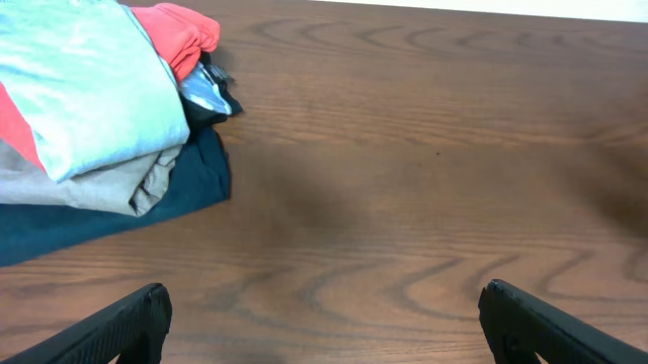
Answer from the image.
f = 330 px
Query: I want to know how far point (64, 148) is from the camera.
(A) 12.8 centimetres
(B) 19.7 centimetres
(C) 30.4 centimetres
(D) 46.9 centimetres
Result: C
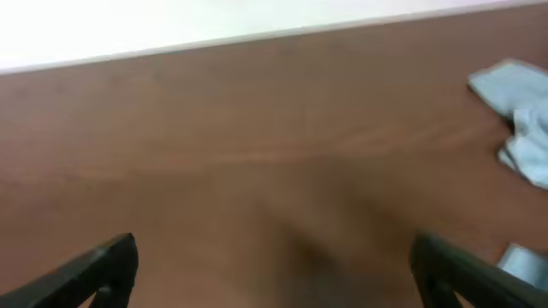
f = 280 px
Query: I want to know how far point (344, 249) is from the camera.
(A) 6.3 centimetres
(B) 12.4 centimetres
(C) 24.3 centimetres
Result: C
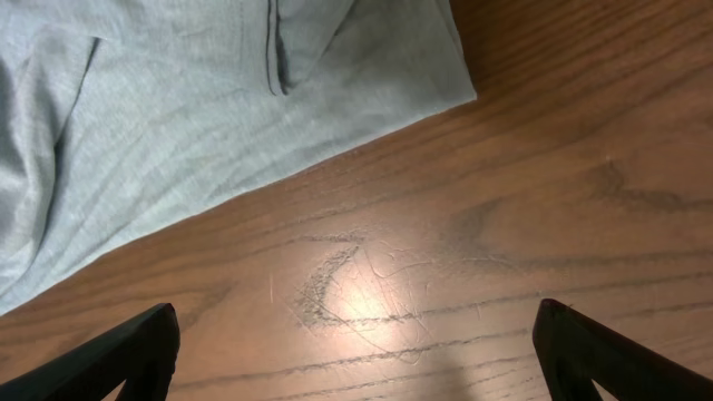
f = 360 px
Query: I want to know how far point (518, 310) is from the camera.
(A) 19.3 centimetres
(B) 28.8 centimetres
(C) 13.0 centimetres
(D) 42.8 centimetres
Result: A
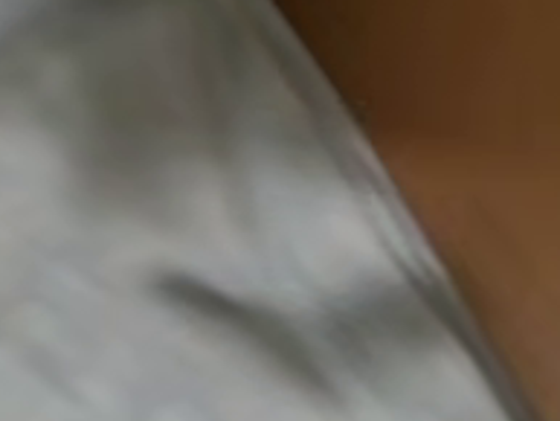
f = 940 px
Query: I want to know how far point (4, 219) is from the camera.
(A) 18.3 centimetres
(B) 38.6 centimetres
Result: A
